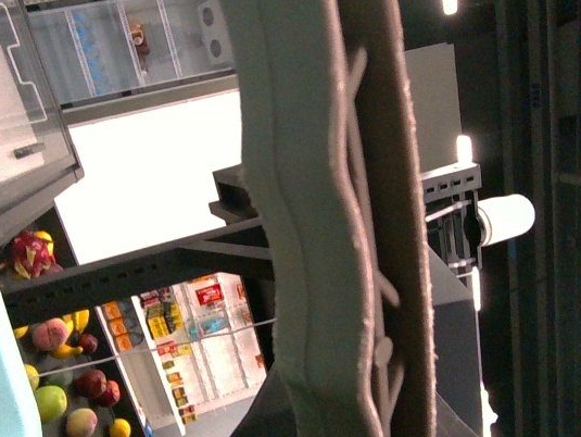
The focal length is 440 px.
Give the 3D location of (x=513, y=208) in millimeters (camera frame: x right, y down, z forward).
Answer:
(410, -19, 792)

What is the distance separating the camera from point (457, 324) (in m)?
0.263

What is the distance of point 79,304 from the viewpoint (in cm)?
64.1

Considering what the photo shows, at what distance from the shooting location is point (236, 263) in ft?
1.879

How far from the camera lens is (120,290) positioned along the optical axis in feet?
2.136

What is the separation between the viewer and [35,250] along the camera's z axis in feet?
3.595

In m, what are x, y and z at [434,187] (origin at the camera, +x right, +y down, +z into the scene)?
(0.241, -0.051, 0.720)

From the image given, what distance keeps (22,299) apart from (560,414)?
2.259 ft

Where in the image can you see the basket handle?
(305, 236)

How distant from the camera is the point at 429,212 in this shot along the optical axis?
74.1 cm

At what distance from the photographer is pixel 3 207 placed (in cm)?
82.1

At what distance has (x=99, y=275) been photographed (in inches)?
24.98
